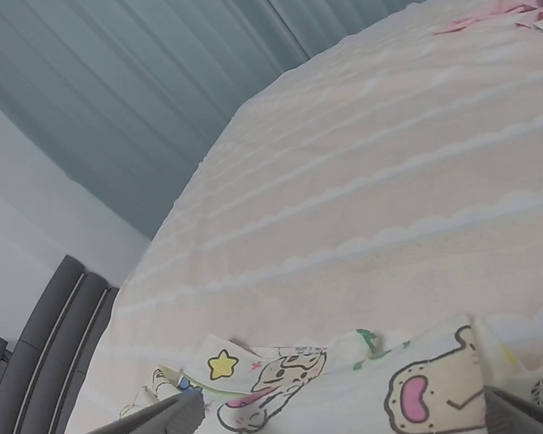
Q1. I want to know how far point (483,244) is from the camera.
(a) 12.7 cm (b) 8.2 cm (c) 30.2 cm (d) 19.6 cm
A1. (a) 12.7 cm

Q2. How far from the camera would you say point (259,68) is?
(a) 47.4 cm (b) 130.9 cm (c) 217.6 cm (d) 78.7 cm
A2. (b) 130.9 cm

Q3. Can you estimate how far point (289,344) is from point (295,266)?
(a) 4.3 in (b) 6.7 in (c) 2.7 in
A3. (c) 2.7 in

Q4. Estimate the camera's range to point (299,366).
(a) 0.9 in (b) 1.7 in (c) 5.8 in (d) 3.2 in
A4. (c) 5.8 in

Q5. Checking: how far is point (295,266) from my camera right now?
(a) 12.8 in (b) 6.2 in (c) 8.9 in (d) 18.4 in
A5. (c) 8.9 in

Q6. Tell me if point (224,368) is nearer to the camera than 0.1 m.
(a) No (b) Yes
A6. (a) No

